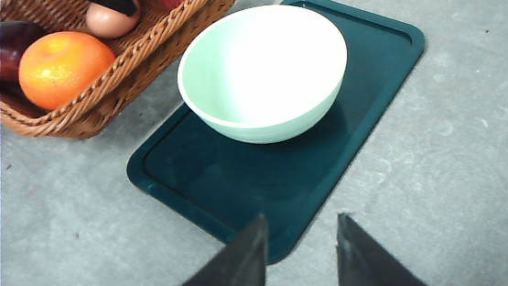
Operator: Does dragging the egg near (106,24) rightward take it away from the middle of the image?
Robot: no
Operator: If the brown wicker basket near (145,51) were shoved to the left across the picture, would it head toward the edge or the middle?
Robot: the edge
